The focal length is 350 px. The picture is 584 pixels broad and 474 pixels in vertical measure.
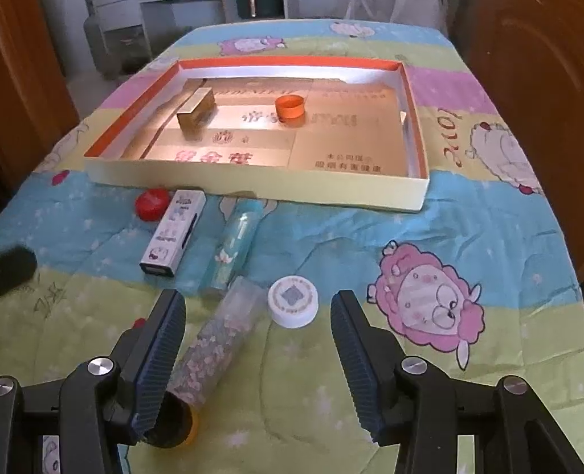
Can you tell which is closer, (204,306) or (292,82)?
(204,306)

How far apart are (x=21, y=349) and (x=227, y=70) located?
0.40 meters

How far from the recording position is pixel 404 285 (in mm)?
218

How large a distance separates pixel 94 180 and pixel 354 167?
24.4 cm

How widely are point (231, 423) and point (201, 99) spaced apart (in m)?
0.32

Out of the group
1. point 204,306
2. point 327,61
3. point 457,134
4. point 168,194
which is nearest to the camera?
point 204,306

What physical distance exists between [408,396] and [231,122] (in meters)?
0.33

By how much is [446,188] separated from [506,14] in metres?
0.78

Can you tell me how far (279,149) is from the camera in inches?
12.38

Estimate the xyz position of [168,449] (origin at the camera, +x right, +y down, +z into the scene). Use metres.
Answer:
(-0.062, 0.115, 0.154)

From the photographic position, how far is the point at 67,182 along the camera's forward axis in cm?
30.5

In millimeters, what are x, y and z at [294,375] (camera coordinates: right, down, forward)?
(3, 77, 184)

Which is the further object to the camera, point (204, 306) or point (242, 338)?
point (204, 306)

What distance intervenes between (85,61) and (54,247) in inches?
114.36

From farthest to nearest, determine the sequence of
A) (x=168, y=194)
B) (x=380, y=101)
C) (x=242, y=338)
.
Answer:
(x=380, y=101) → (x=168, y=194) → (x=242, y=338)

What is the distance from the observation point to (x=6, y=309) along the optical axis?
20.5 cm

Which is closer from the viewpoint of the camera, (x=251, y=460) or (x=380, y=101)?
(x=251, y=460)

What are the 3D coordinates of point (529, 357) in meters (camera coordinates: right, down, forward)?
(0.150, 0.078, 0.175)

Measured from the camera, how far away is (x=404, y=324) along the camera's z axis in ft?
0.66

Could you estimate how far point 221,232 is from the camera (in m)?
0.26

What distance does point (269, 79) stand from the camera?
1.367 ft

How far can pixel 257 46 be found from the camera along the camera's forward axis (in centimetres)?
53.1

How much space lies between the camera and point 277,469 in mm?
149
